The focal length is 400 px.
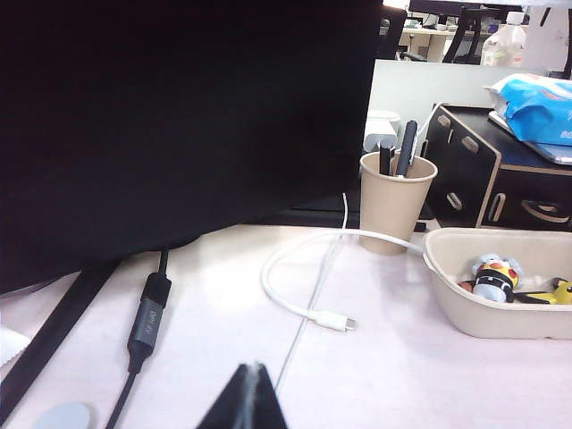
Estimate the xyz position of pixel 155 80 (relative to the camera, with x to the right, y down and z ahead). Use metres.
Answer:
(-0.093, -0.091, 0.275)

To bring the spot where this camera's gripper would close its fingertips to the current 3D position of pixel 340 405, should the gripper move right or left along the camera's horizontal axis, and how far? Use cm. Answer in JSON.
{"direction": "right", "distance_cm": 4.0}

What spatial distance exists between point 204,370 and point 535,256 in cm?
32.0

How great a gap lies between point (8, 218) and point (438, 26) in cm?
317.5

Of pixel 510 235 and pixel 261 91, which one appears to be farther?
pixel 510 235

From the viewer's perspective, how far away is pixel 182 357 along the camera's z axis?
29.8 centimetres

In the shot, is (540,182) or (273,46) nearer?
(273,46)

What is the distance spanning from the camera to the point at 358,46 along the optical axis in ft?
1.179

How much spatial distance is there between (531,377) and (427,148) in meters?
0.315

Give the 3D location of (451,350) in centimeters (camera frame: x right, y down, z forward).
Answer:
(12.3, 10.5, 31.8)

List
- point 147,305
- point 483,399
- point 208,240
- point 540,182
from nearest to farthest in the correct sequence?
point 483,399, point 147,305, point 540,182, point 208,240

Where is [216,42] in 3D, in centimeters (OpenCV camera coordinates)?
(-5.4, -12.2, 28.6)

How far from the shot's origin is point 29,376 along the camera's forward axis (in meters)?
0.273

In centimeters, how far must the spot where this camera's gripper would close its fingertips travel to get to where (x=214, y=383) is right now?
20.5

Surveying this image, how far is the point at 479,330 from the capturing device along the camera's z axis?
1.054 ft

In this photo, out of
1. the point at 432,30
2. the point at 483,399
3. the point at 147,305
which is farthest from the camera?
the point at 432,30

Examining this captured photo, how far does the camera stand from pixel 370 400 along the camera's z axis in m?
0.274

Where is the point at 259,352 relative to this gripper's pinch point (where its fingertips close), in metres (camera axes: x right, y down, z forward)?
(-0.016, 0.065, 0.210)

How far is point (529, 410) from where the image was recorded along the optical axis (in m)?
0.273

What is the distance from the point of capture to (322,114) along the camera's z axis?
37.3 cm

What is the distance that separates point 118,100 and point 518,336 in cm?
34.6

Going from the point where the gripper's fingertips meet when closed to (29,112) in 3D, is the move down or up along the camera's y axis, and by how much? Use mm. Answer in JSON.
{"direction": "up", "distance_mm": 99}

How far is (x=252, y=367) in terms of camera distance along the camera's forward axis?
0.961ft

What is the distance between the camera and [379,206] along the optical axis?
40.2cm

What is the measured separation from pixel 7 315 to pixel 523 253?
45.4 cm

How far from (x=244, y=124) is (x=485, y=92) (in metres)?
0.402

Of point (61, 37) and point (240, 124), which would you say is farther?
point (240, 124)
